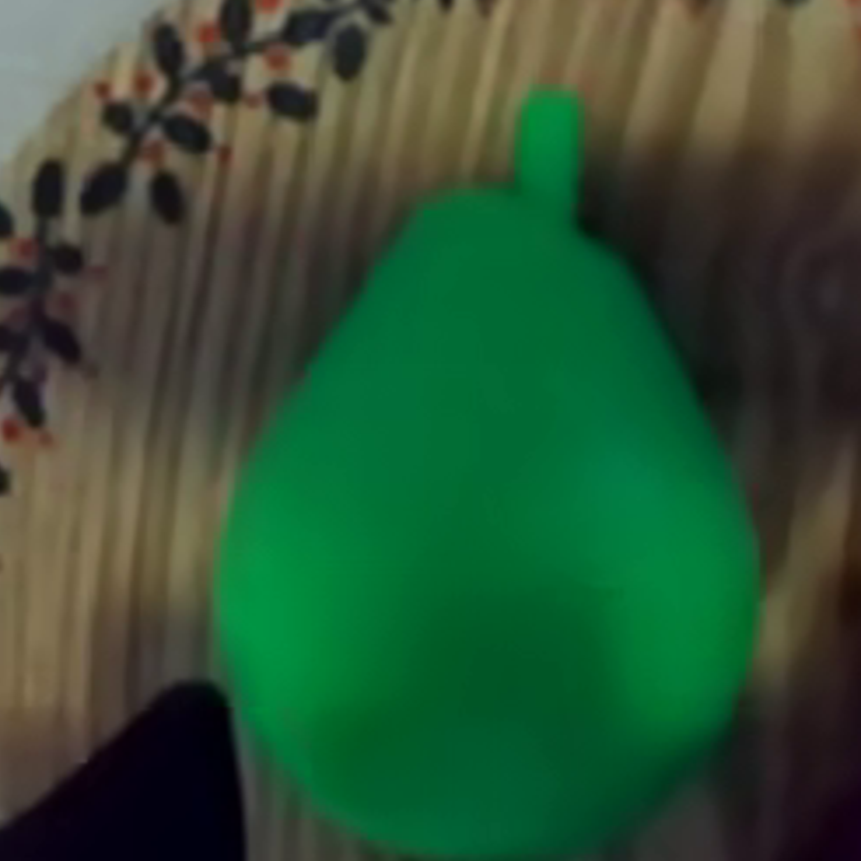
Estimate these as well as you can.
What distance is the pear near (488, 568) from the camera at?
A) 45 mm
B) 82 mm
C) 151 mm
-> C
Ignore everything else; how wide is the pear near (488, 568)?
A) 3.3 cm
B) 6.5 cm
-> B
